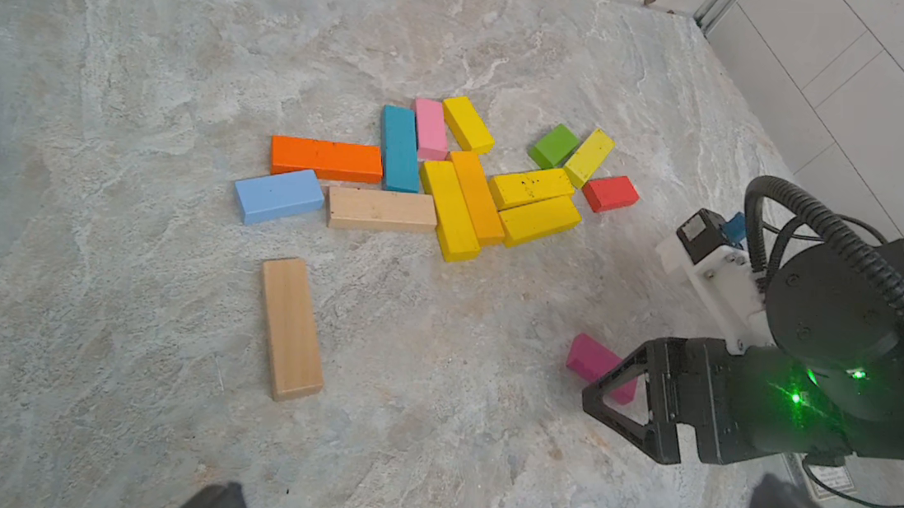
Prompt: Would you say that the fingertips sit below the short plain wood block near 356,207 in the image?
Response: yes

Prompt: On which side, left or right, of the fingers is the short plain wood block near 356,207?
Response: left

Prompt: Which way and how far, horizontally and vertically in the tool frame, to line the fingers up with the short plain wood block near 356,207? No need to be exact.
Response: left: 4 inches / down: 5 inches

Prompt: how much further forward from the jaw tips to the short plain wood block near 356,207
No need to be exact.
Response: 13 inches

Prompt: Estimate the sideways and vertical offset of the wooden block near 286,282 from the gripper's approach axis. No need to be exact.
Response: left: 6 inches / down: 5 inches

